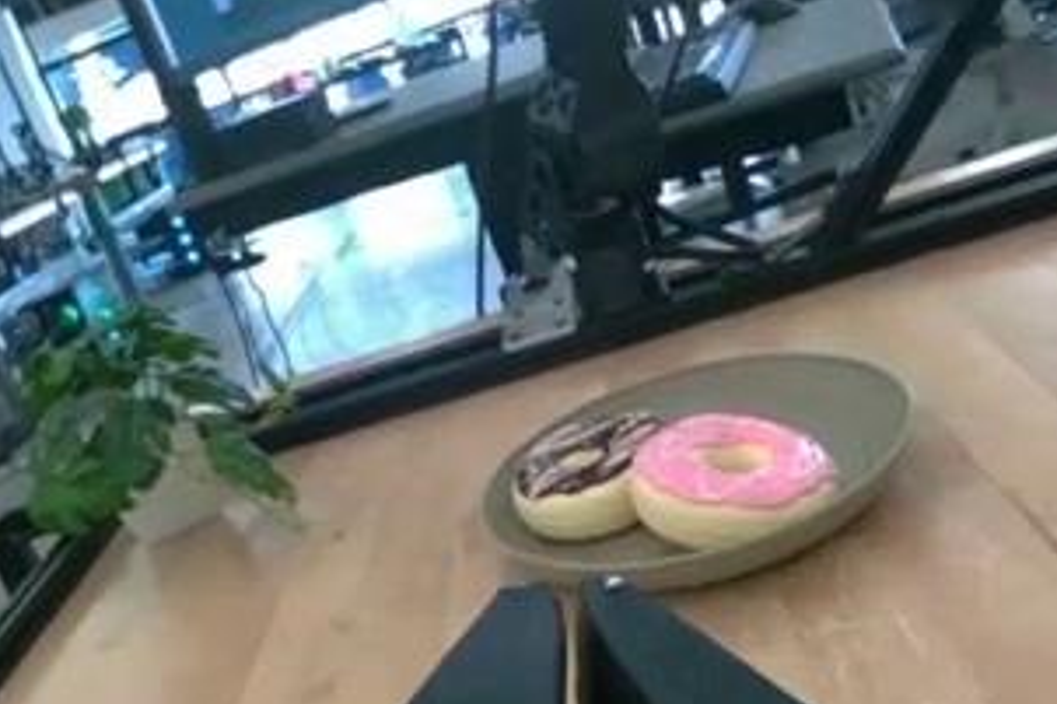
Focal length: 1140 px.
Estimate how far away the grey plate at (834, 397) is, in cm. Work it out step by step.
True size ≈ 18.7 cm
Opposite edges: (496, 532), (908, 419)
Size in the image = √((908 − 496)² + (532 − 419)²) = 427 px
Depth = focal length × true size ÷ size in the image = 1140 × 18.7 ÷ 427 = 49.9 cm
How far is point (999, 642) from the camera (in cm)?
35.9
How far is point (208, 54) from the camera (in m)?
1.188
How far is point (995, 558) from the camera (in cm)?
40.0
